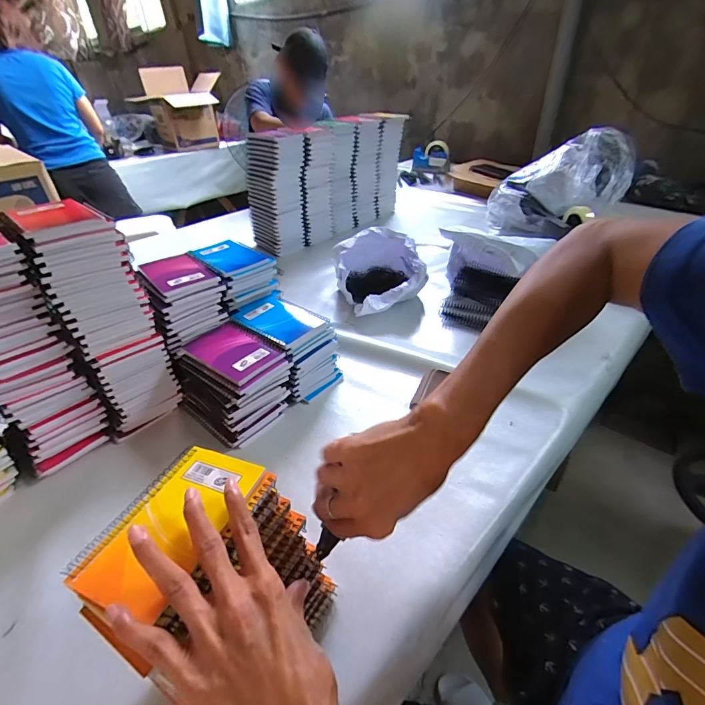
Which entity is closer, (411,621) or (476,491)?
(411,621)

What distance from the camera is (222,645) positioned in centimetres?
22.9

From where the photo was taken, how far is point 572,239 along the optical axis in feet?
1.131

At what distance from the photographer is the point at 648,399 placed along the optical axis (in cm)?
165.8

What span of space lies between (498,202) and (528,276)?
37.54 inches

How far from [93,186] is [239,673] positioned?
2.559 metres

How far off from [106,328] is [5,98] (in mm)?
2172

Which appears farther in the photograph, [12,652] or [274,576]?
[12,652]

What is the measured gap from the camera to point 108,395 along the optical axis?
20.45 inches

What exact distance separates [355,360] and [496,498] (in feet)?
1.022

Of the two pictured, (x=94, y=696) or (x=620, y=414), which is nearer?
(x=94, y=696)

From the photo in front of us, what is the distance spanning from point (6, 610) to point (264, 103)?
5.439ft

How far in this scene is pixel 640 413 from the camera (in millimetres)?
1630

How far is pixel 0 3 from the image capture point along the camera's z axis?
1726 millimetres

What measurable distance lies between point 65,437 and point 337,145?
94.7 centimetres

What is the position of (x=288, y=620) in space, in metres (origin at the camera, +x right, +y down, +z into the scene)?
(-0.040, 0.167, 0.245)

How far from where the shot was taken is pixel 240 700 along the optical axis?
21.5 centimetres

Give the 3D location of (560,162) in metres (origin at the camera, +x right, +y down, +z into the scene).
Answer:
(0.548, -0.501, 1.034)

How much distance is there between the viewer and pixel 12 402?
1.539 feet

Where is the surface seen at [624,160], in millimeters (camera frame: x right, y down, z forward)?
(706, -500, 1019)

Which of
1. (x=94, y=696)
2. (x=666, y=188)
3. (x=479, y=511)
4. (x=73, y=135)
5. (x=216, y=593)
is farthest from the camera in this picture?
(x=73, y=135)

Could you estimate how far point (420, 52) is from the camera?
1970 mm

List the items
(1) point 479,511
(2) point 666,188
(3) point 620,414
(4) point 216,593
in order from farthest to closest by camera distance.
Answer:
1. (3) point 620,414
2. (2) point 666,188
3. (1) point 479,511
4. (4) point 216,593
